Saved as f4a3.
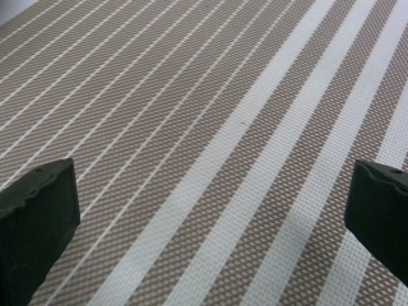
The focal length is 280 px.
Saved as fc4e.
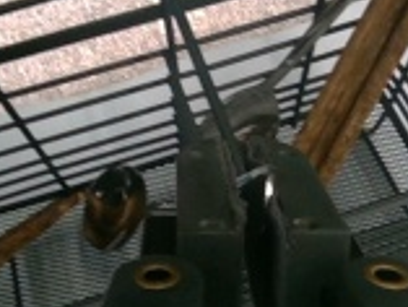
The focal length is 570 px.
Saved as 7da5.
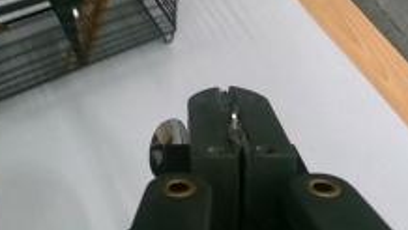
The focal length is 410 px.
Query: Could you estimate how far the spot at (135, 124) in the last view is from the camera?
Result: approximately 38.2 centimetres
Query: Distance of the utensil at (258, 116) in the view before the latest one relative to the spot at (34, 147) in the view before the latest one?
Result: approximately 8.5 centimetres
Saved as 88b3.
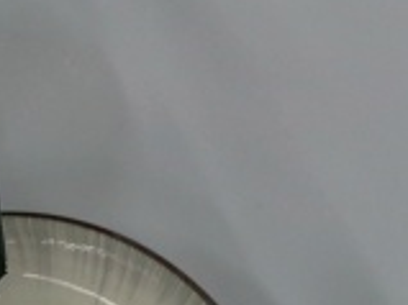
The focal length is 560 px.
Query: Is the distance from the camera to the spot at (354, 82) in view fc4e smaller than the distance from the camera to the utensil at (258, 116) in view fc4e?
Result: yes
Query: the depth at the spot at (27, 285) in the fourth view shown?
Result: approximately 19.4 centimetres
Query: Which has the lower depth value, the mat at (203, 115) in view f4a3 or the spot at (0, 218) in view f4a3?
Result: the spot at (0, 218) in view f4a3
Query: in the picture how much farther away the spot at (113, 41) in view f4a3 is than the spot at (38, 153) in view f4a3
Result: approximately 3.7 centimetres
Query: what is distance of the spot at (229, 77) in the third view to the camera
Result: approximately 42.1 centimetres
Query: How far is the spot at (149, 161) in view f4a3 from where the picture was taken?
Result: approximately 12.5 centimetres
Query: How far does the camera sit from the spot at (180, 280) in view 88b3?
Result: approximately 17.5 centimetres
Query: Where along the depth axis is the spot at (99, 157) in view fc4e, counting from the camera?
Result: approximately 28.6 centimetres
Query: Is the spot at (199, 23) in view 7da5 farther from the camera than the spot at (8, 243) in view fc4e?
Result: yes
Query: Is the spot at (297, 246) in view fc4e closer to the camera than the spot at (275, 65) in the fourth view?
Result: yes
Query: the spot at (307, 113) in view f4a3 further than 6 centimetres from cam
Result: yes
